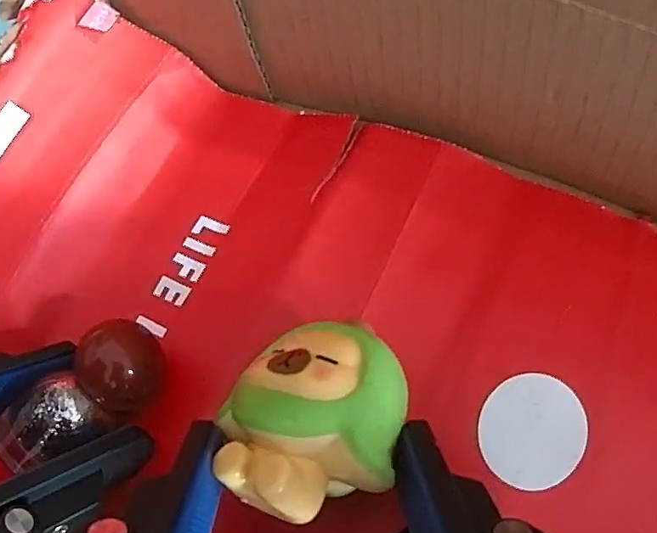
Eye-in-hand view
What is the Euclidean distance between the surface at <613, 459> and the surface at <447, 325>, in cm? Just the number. 6.1
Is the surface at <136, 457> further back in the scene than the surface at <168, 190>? no
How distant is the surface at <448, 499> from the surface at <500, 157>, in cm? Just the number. 11.3
